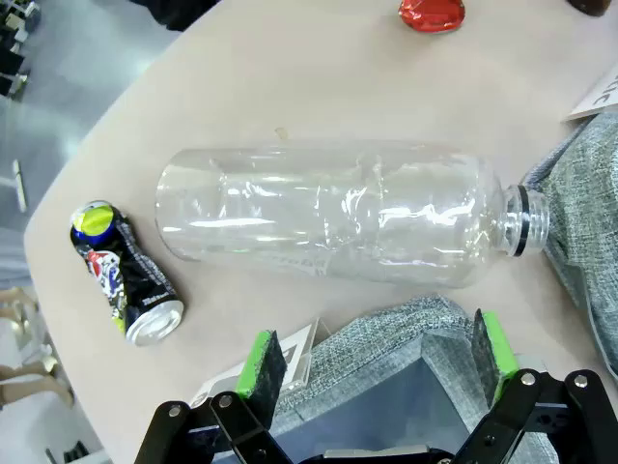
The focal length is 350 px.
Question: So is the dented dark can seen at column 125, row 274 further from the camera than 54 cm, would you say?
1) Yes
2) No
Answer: 2

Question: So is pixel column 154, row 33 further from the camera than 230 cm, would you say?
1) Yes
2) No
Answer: 2

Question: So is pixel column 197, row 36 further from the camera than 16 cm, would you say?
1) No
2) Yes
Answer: 2

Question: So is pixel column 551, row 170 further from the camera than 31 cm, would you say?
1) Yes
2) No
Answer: 2

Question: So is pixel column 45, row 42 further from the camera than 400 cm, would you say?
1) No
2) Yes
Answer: 1

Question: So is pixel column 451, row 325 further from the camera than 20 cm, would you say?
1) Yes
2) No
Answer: 2

